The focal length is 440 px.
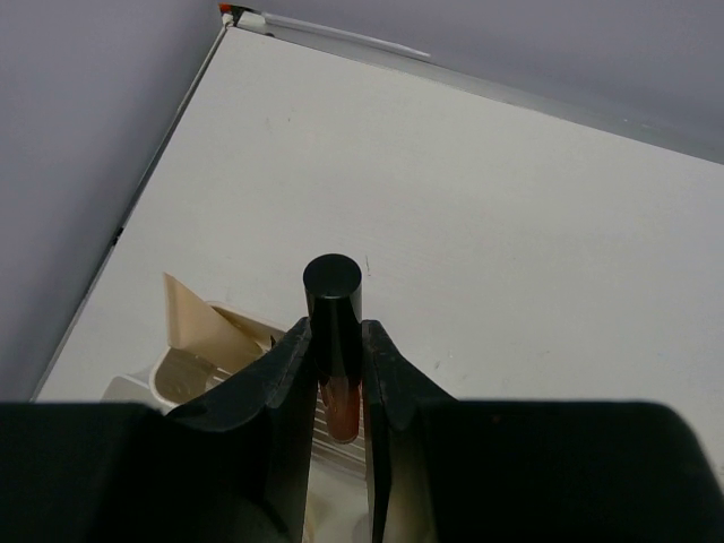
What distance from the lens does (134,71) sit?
346mm

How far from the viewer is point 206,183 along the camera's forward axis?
14.17 inches

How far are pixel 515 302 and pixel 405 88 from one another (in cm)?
21.3

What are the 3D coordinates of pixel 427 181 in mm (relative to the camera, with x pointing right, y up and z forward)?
(58, 81, 368)

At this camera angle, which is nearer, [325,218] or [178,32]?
[325,218]

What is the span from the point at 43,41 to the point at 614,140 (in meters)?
0.435

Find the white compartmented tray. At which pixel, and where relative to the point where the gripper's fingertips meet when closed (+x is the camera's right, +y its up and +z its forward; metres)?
[187,368], offset (-0.064, -0.020, 0.030)

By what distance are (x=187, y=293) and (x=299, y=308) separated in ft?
0.556

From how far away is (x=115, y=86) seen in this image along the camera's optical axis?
13.05 inches

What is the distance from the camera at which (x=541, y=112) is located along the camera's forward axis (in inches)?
15.77

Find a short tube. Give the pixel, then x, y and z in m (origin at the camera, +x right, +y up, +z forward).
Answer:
(333,296), at (-0.006, -0.005, 0.113)

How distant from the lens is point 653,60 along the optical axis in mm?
352

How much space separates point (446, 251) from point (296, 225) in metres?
0.120

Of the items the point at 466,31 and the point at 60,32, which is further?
the point at 466,31

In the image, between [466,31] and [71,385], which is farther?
[466,31]

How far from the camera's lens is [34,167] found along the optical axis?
0.283m

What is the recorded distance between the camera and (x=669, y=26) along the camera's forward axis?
1.058 feet

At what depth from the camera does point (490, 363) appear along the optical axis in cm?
32.2

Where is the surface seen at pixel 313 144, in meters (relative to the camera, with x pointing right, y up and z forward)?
(-0.037, 0.114, 0.376)
